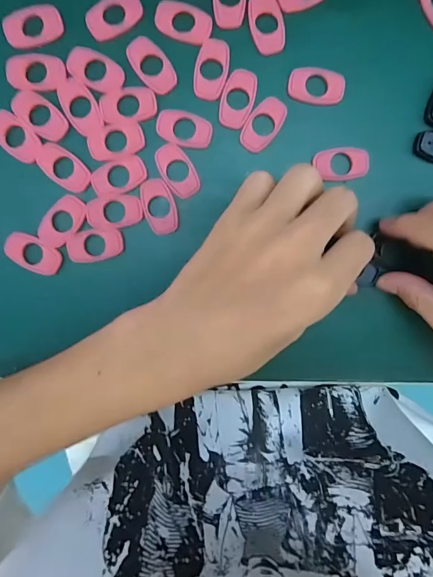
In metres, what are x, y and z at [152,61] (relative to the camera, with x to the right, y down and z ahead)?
(-0.036, -0.130, 0.215)

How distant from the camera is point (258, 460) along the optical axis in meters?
0.34

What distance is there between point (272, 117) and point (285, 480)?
0.874 ft

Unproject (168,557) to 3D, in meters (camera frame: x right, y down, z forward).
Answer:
(-0.031, 0.177, 0.275)

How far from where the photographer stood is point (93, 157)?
22.3cm

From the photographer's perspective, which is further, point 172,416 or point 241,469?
point 172,416

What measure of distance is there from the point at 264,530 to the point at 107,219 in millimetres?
242

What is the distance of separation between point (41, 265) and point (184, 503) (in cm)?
21.1

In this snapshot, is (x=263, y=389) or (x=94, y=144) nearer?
(x=94, y=144)

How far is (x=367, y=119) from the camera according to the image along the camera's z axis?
0.23 metres

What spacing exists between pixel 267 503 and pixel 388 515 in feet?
0.29

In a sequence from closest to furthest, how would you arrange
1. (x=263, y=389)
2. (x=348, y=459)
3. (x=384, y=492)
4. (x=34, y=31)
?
(x=34, y=31)
(x=384, y=492)
(x=348, y=459)
(x=263, y=389)

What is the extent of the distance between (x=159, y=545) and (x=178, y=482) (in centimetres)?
5.4

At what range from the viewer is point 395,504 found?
261mm

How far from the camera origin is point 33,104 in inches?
8.65

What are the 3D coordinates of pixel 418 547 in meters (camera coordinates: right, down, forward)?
(0.117, 0.149, 0.235)

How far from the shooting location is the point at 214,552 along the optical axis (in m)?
0.28

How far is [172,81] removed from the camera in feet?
0.71

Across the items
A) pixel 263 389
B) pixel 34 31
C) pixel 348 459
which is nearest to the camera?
pixel 34 31

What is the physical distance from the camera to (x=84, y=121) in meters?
0.22

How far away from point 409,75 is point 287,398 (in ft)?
0.88

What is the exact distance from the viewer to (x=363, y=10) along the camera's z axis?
212 millimetres
